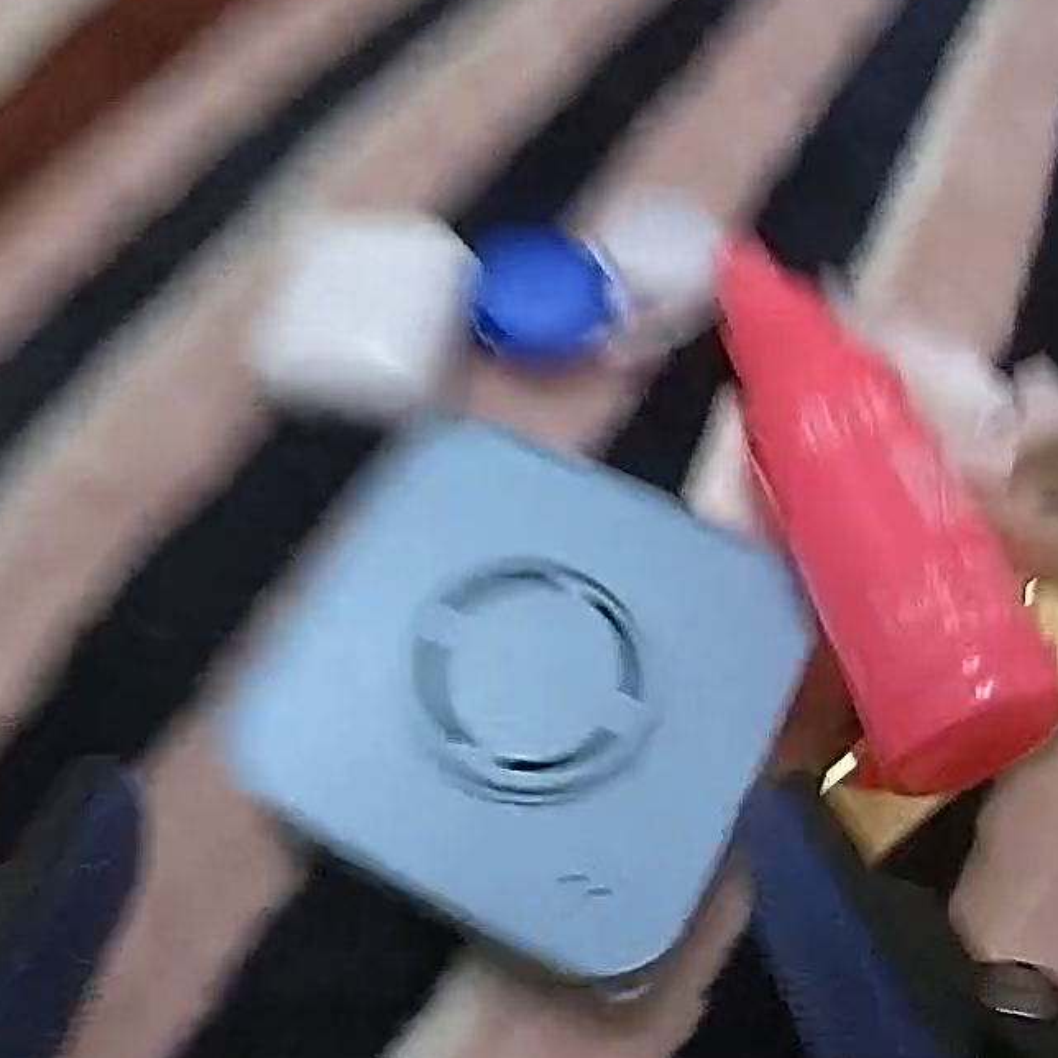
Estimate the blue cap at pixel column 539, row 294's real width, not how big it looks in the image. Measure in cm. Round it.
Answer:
Somewhere near 3 centimetres.
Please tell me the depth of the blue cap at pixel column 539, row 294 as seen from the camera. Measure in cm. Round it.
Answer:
That's 21 centimetres.
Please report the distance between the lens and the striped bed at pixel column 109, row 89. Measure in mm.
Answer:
Maybe 282 millimetres.
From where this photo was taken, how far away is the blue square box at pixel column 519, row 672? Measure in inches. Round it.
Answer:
6 inches or so.
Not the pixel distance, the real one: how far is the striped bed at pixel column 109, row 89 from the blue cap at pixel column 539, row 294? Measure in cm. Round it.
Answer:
Around 16 centimetres, point to point.
